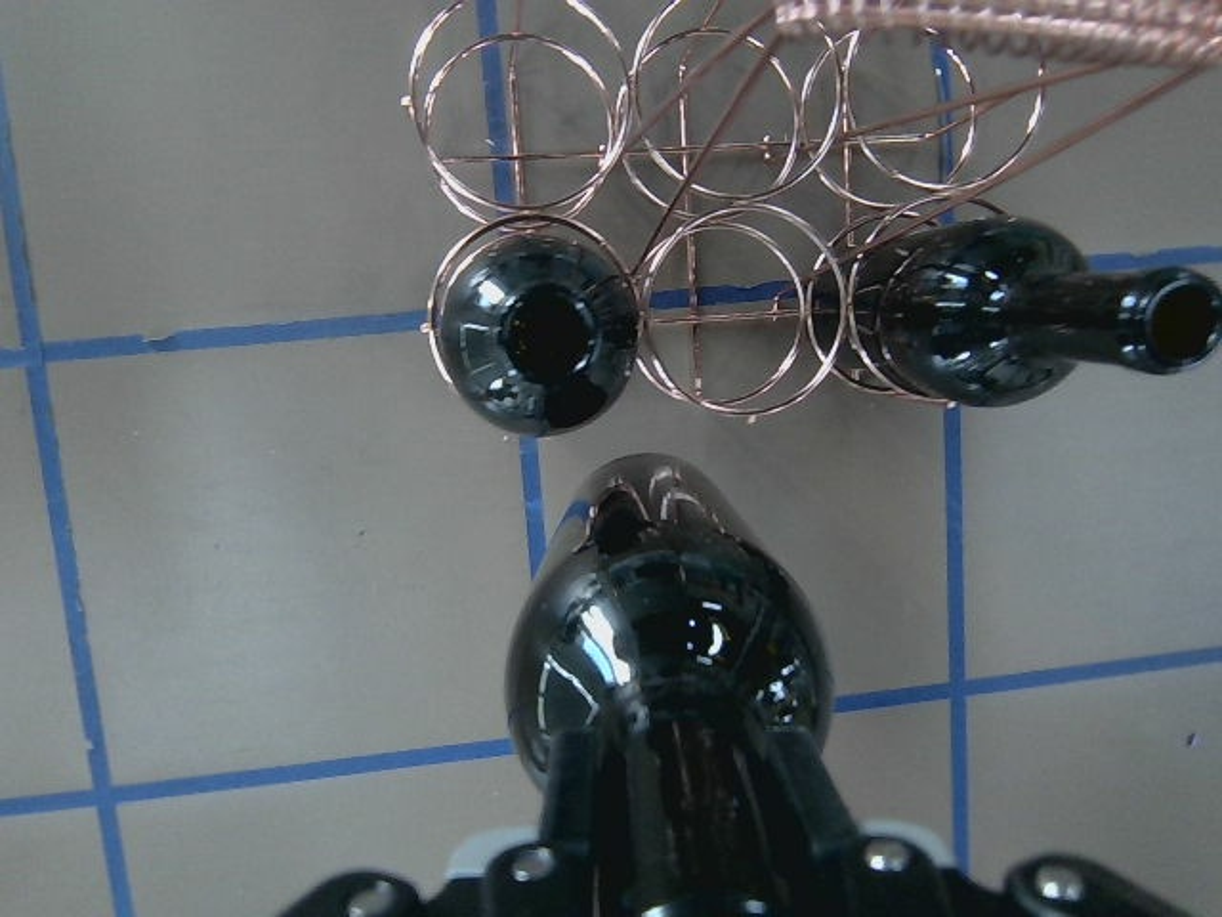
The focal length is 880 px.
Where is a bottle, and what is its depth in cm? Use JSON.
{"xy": [978, 314], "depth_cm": 30.5}
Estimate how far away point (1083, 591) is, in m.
0.519
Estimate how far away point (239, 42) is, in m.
0.435
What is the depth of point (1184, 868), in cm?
55.1
